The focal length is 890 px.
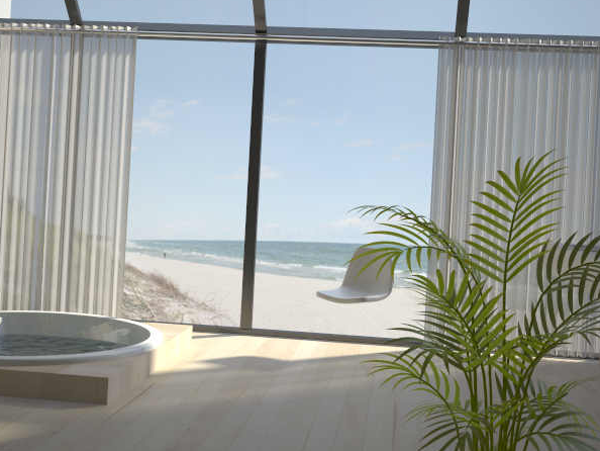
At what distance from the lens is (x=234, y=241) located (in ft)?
54.0

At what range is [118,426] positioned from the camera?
3.80m

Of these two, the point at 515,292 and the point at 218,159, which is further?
the point at 218,159

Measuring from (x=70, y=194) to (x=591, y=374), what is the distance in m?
3.67

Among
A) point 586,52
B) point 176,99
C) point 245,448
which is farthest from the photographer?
point 176,99

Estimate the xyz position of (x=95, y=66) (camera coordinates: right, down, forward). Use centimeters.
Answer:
(-144, -112, 624)

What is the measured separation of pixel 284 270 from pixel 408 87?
4053 mm

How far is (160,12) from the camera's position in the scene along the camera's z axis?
15.9m

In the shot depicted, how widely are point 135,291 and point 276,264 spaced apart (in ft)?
8.48

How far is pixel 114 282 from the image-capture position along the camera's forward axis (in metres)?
6.25

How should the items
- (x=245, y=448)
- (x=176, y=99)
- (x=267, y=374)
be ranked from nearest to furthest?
1. (x=245, y=448)
2. (x=267, y=374)
3. (x=176, y=99)

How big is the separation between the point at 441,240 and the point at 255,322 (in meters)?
14.1

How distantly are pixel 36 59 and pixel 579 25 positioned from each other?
11.6 m

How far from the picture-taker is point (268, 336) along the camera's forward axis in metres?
6.25

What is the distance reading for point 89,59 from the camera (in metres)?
6.27

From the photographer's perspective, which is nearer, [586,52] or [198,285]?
[586,52]

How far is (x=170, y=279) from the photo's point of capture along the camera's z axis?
16.3 m

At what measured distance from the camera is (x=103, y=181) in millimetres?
6226

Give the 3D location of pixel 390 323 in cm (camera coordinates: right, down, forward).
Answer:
(165, 177, 1643)

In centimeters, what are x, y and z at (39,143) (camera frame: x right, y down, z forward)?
(-183, -58, 627)

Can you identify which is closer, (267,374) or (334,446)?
(334,446)

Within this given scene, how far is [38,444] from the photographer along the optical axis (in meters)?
3.48

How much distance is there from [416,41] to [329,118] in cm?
1049
